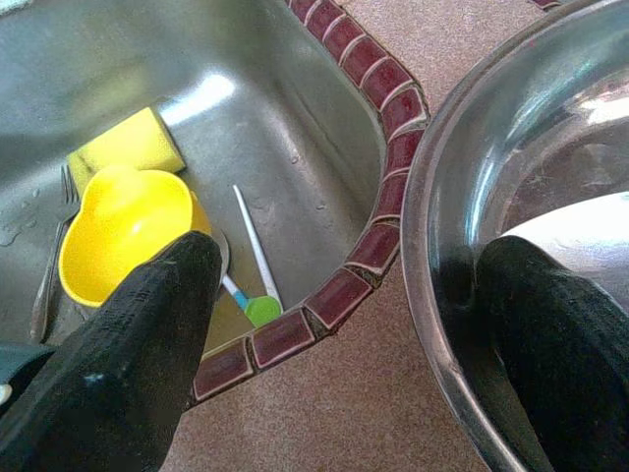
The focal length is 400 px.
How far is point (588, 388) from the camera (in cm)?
6.3
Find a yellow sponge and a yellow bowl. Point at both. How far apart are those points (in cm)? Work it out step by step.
Yellow sponge: at (139, 143), depth ≈ 35.7 cm
Yellow bowl: at (134, 211), depth ≈ 28.9 cm
Offset across the image ≈ 7.0 cm
Depth offset = 35.7 − 28.9 = 6.8 cm
Total distance = √(offset across the image² + depth offset²) = √(7.0² + 6.8²) = 9.8 cm
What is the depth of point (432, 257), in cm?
9.8
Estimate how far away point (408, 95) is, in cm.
14.8
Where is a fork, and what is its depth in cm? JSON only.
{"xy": [71, 201], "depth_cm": 36.9}
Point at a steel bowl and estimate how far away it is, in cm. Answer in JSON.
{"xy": [527, 140], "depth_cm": 12.4}
